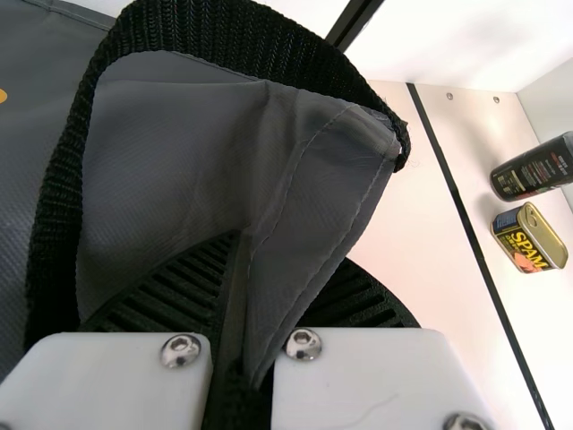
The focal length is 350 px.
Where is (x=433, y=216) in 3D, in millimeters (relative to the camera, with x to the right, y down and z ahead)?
(198, 9, 467)

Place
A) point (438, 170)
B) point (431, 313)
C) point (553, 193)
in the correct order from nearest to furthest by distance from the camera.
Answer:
point (431, 313), point (438, 170), point (553, 193)

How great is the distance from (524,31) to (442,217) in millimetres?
298

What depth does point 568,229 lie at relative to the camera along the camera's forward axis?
1.993 ft

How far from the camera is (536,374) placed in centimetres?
44.6

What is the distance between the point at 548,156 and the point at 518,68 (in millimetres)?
212

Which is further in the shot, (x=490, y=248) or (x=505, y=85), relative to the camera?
(x=505, y=85)

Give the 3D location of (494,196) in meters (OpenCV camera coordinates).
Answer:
(0.325, -0.020, 0.542)

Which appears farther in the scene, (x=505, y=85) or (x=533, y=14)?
(x=505, y=85)

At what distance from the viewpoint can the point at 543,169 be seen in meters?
0.489

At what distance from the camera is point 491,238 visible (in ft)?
1.642

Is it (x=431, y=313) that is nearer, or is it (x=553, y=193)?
(x=431, y=313)

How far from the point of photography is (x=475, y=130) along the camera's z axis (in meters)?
0.585

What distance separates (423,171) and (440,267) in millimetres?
136

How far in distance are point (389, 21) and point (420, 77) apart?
0.536ft

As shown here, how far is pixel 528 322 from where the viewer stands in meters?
0.474

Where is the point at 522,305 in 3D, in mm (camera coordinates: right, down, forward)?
(327, 134, 479)

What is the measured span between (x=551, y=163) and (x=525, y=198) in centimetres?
7.2

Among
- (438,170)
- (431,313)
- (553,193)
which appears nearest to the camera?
(431,313)

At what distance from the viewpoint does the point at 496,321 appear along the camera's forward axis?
44.8 cm

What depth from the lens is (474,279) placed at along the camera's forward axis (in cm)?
45.7

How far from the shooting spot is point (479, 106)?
24.23 inches

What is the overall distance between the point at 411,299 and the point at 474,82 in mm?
427
